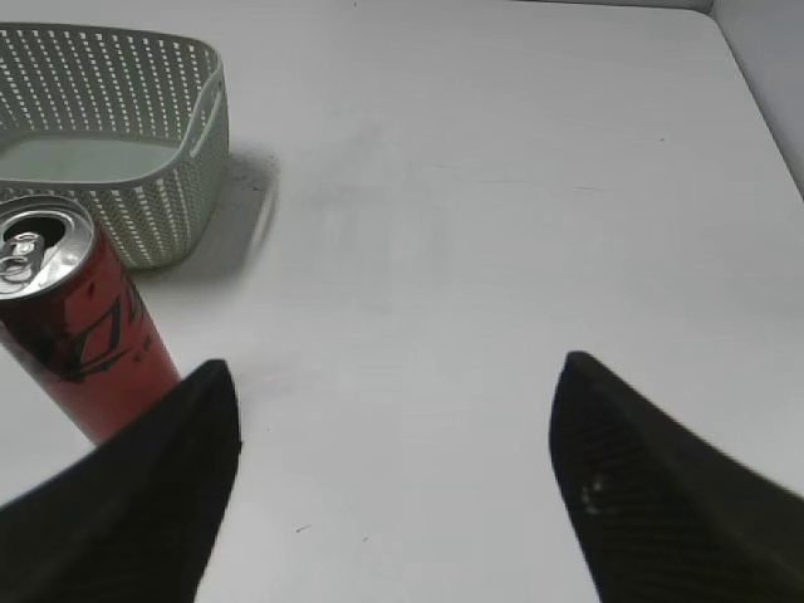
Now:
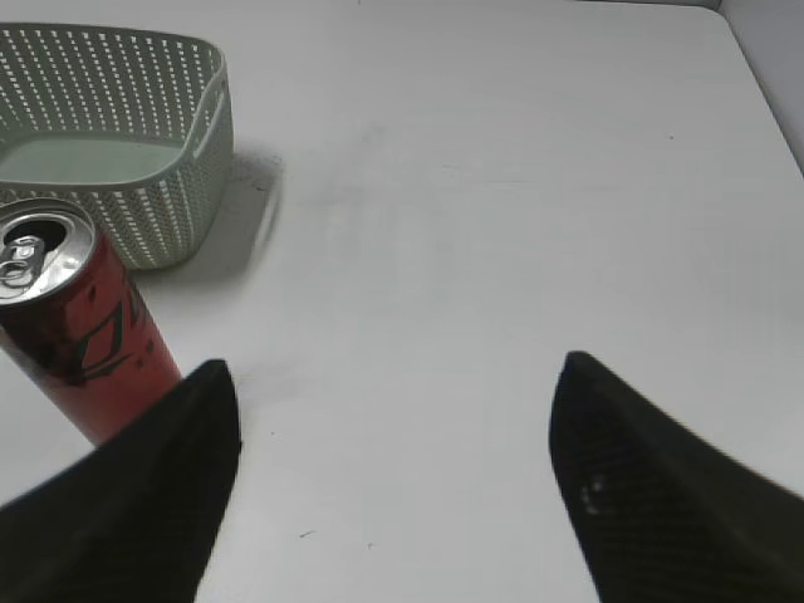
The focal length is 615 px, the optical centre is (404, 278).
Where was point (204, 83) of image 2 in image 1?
[200, 83]
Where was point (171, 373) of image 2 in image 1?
[168, 370]
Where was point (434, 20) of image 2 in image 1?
[428, 22]
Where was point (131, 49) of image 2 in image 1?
[128, 49]
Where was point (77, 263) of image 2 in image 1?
[76, 259]
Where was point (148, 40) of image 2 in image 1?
[145, 41]
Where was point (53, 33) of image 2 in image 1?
[50, 33]
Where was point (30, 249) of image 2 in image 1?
[30, 245]
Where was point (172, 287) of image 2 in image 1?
[169, 285]
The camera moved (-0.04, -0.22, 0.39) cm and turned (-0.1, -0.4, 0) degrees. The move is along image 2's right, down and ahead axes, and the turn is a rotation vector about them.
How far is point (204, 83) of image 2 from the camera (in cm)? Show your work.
Match in image 1: (200, 83)
Lens distortion: small
Corrected for the turn = (200, 83) rotated by (0.1, 0.4, 0) degrees = (205, 82)
Parallax in x = 205 - 204 = 1 px, too small to triangulate
Depth by eye ≈ 43.1 cm
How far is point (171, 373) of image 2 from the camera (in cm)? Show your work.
Match in image 1: (168, 370)
Lens distortion: small
Corrected for the turn = (168, 370) rotated by (0.1, 0.4, 0) degrees = (173, 369)
Parallax in y = 369 - 373 = -4 px, too small to triangulate
Depth by eye ≈ 31.5 cm
